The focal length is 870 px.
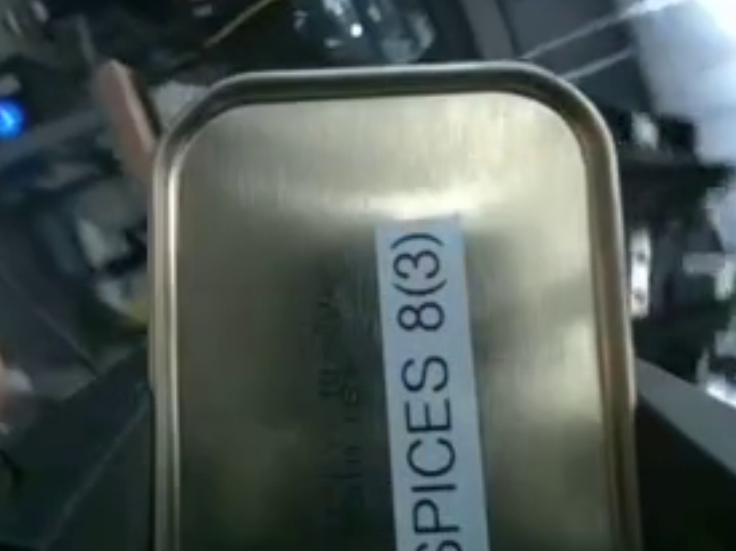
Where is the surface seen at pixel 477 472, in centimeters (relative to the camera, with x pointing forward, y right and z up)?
(8.8, 1.1, -1.9)

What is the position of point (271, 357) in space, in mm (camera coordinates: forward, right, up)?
(90, -10, -8)

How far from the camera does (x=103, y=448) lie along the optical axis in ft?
0.244

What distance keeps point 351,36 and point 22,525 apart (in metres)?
5.022

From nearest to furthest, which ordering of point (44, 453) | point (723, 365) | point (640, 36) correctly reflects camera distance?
point (44, 453) → point (723, 365) → point (640, 36)

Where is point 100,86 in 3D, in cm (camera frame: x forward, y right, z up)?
(187.2, -59.8, 42.1)

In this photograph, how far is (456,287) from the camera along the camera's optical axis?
9.1cm

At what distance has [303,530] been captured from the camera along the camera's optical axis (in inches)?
3.43

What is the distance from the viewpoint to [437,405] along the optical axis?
89 millimetres

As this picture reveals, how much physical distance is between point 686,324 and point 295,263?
315 mm

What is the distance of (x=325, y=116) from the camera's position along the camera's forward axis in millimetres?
95

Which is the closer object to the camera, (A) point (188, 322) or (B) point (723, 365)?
(A) point (188, 322)

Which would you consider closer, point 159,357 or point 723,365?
point 159,357

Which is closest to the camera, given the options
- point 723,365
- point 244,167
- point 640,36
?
point 244,167

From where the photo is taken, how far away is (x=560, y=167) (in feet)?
0.306

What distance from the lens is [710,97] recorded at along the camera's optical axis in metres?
4.699

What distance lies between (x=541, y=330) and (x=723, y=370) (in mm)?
390

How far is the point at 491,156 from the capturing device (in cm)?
9.3

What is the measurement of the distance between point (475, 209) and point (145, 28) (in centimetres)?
485.5

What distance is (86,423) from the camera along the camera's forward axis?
0.079m

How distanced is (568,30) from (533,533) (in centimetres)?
536.6

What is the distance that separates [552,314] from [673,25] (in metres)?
5.135

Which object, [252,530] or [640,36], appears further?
[640,36]
